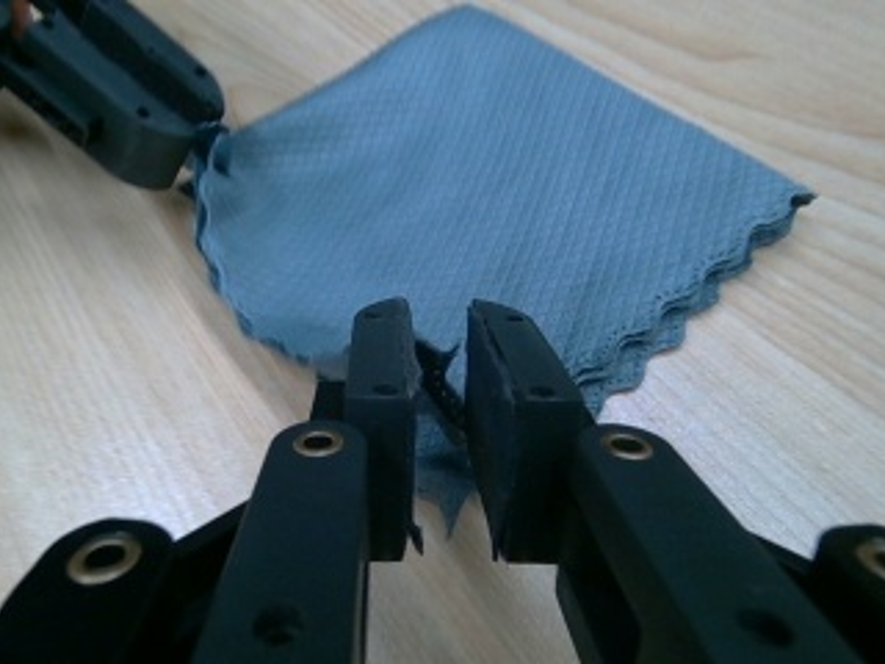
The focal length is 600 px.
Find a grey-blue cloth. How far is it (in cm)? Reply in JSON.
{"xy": [474, 172], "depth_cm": 16.5}
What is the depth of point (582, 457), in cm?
6.7
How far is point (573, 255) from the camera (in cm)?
14.5
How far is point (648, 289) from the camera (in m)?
0.137
